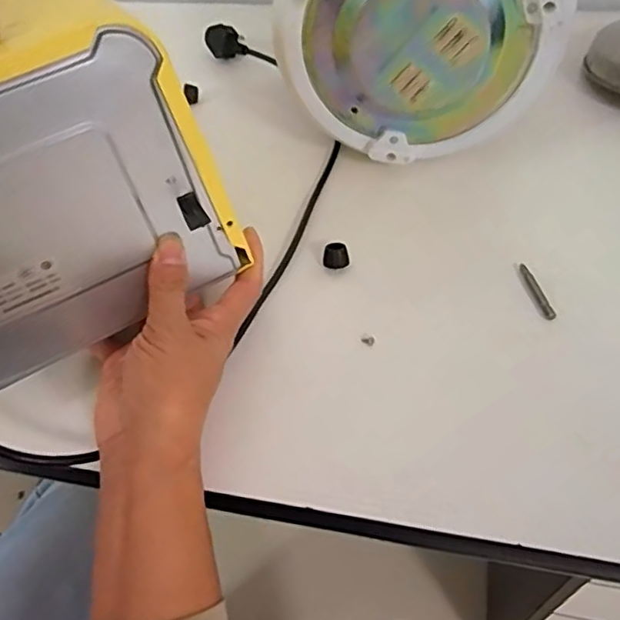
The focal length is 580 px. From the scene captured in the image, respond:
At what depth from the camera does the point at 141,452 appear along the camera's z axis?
287mm

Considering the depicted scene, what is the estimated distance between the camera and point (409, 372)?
440 millimetres

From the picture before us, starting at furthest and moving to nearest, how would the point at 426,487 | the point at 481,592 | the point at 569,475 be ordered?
the point at 481,592 → the point at 426,487 → the point at 569,475

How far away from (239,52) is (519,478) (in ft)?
1.618

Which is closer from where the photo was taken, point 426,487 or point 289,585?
point 426,487

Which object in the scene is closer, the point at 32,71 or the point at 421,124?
the point at 32,71

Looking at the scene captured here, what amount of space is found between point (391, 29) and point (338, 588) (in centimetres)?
98.9

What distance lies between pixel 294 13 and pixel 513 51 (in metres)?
0.153

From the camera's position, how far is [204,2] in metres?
0.714

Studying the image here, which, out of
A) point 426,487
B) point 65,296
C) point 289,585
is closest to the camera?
point 65,296

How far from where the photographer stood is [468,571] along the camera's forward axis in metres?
1.011

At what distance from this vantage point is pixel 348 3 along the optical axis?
38.7 centimetres

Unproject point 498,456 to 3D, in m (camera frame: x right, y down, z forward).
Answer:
(0.128, 0.100, 0.396)

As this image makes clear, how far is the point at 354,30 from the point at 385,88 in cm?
4.8

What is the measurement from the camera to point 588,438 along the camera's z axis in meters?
0.374

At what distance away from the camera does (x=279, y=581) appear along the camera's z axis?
3.646 feet

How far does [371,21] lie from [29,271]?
0.892ft

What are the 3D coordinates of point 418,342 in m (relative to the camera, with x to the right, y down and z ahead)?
(0.083, 0.025, 0.445)

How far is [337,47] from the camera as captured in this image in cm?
41.3

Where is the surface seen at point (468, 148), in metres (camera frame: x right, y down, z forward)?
(0.131, -0.133, 0.480)

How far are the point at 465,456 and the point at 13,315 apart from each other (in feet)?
0.982

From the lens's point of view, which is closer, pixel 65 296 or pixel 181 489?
pixel 181 489

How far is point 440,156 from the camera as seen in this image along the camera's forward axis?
480 millimetres
